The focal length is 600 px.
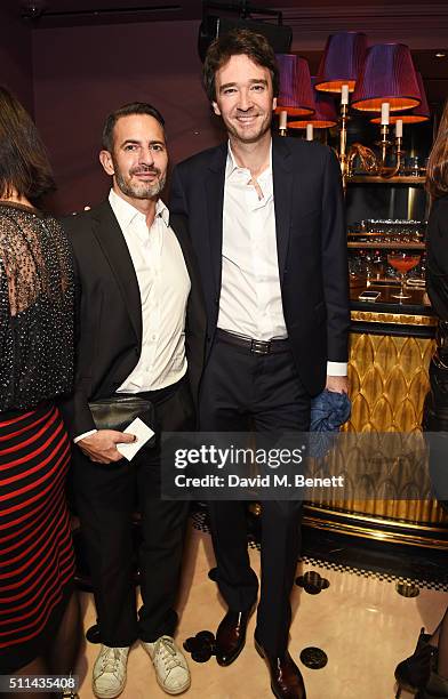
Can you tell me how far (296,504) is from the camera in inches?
77.8

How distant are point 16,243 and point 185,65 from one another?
18.3ft

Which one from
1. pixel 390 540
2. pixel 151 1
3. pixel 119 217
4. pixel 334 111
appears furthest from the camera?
pixel 151 1

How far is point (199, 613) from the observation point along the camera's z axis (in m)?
2.35

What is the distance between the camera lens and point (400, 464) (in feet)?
8.80

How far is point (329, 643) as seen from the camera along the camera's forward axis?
2.18 metres

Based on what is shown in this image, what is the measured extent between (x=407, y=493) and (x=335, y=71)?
2.39 meters

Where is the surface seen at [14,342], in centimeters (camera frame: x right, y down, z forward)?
(-45, -2, 128)

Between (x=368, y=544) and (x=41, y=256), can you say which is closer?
(x=41, y=256)

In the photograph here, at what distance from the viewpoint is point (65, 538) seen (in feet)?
5.26

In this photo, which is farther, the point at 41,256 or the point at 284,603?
the point at 284,603

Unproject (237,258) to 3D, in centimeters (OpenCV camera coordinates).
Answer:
(4, -29, 194)

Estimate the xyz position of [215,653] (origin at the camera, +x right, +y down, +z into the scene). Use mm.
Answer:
(-30, 1076, 2119)

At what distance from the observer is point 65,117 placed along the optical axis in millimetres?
6488

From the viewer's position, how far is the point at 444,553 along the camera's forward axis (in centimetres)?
261

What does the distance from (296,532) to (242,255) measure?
3.09 ft

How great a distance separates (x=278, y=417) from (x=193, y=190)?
82 cm

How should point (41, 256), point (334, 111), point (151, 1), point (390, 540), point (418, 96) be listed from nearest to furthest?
point (41, 256), point (390, 540), point (418, 96), point (334, 111), point (151, 1)

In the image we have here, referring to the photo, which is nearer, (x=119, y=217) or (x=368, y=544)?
(x=119, y=217)

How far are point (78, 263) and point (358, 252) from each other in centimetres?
336

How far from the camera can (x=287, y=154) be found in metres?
1.92

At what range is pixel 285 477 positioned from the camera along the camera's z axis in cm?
205

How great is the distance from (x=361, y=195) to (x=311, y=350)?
5188mm
